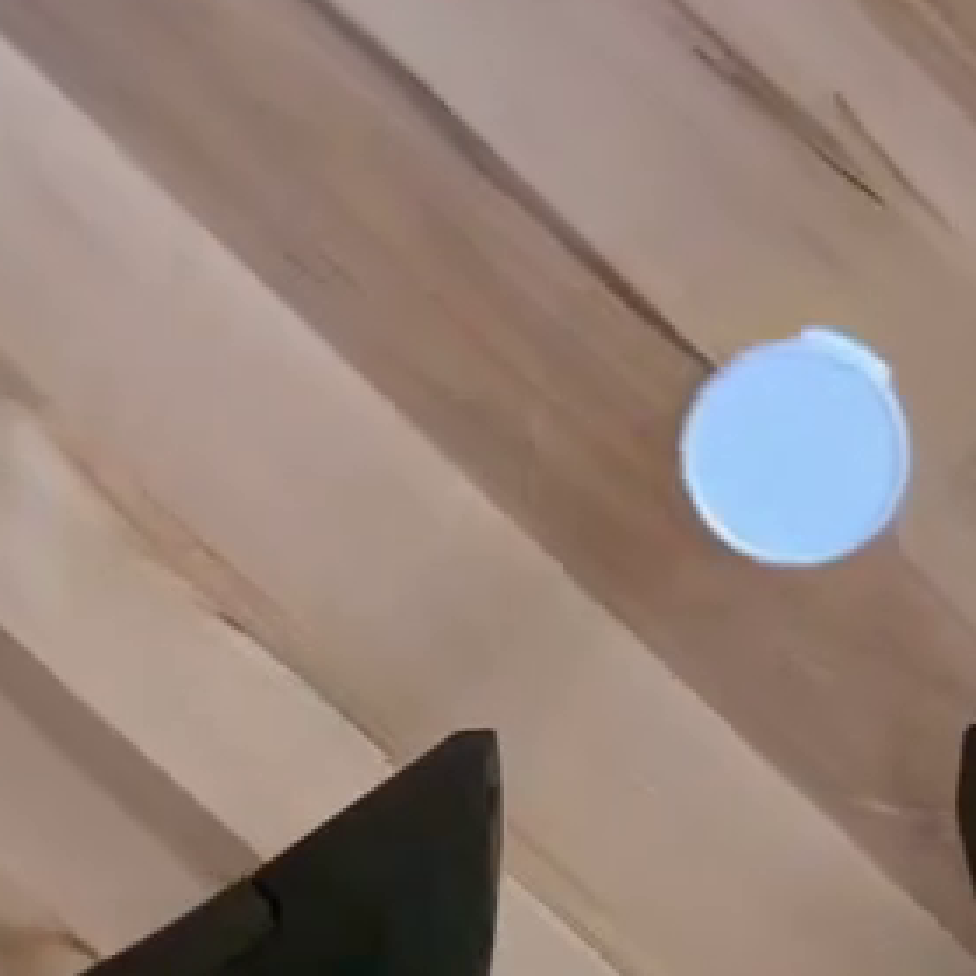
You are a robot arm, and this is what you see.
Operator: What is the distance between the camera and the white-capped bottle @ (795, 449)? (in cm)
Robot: 13.3
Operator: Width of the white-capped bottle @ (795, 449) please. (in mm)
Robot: 26
